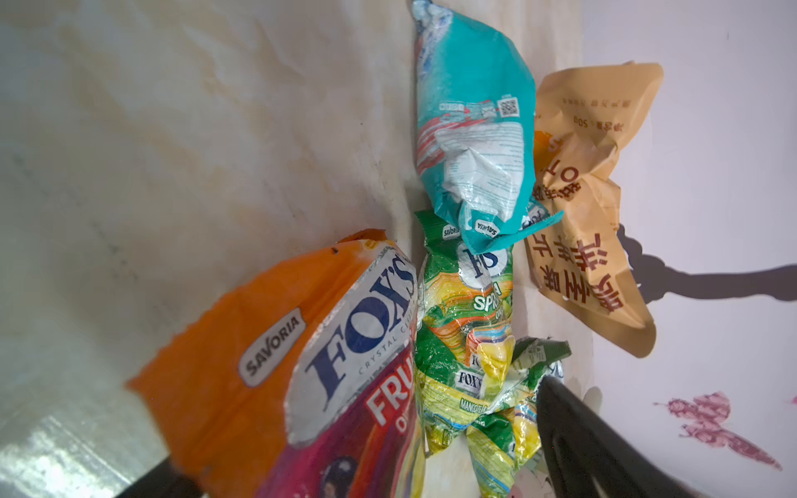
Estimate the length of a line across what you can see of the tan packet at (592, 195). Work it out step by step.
Physical size ≈ 20.7 cm
Opposite edges: (589, 326), (596, 66)
Apparent size = sqrt((596 - 589)^2 + (326 - 66)^2) = 260 px
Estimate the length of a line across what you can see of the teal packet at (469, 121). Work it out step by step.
Physical size ≈ 7.7 cm
Opposite edges: (417, 133), (534, 108)
Apparent size = sqrt((534 - 417)^2 + (133 - 108)^2) = 120 px
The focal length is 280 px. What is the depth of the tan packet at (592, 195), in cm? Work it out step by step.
Depth = focal length * physical size / apparent size = 280 * 20.7 / 260 = 22.3 cm
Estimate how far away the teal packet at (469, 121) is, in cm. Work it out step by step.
Depth = focal length * physical size / apparent size = 280 * 7.7 / 120 = 18.0 cm
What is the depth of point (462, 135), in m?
0.166
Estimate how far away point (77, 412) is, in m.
0.095
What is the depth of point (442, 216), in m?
0.174
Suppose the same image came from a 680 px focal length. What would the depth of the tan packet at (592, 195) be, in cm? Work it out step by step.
Depth = focal length * physical size / apparent size = 680 * 20.7 / 260 = 54.1 cm
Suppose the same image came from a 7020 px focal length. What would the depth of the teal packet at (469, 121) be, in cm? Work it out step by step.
Depth = focal length * physical size / apparent size = 7020 * 7.7 / 120 = 450.4 cm
